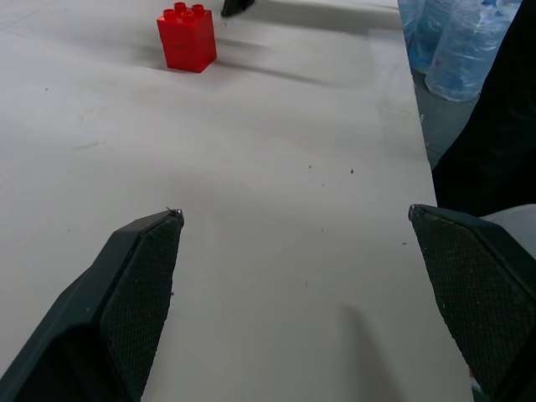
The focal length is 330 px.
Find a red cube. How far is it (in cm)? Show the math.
Pixel: (185, 28)
Edge pixels: (161, 41), (214, 33)
Size in pixels = sqrt((214 - 161)**2 + (41 - 33)**2) = 54 px
True size ~ 4.0 cm
Depth = focal length * true size / size in pixels = 330 * 4.0 / 54 = 24.4 cm
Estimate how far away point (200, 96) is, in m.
0.238
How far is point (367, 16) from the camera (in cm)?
33.8
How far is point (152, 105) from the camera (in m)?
0.233
